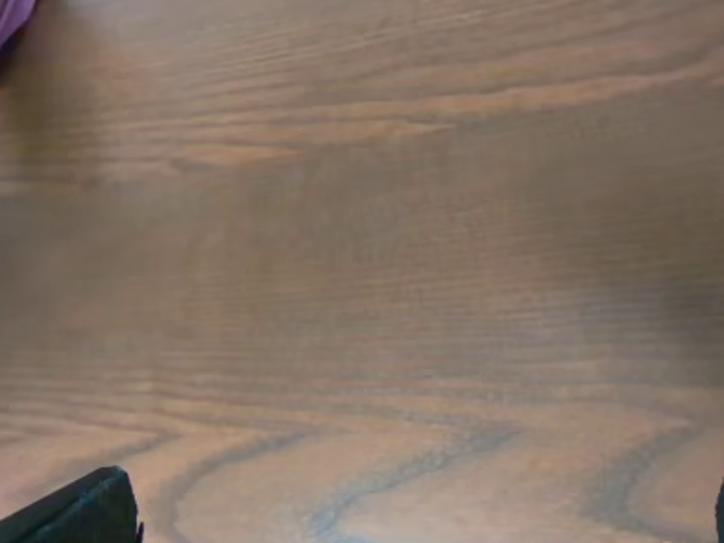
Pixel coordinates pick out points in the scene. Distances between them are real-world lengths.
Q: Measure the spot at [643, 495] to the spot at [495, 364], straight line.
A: roughly 8.8 cm
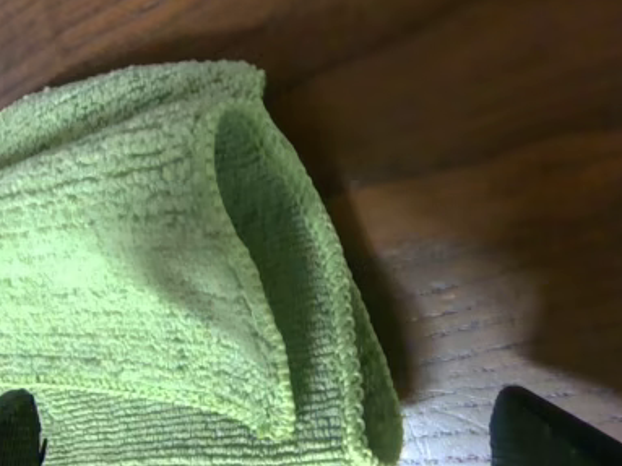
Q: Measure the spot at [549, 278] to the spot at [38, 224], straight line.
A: roughly 11.2 cm
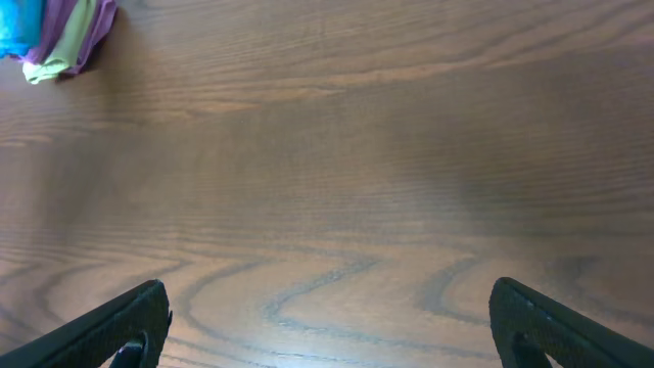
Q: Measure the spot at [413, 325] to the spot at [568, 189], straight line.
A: roughly 16.2 cm
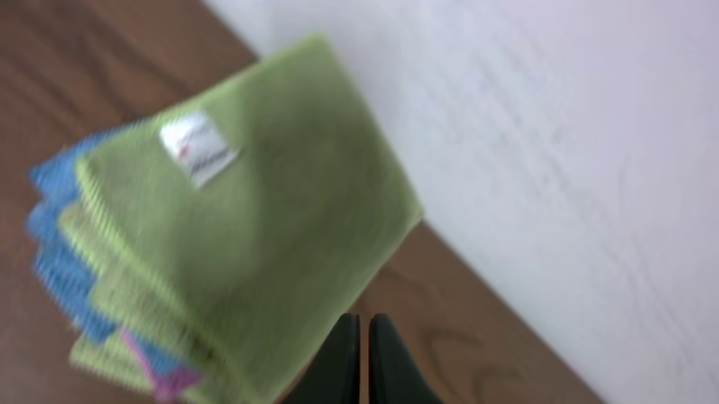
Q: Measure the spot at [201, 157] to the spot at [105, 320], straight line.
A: roughly 8.4 cm
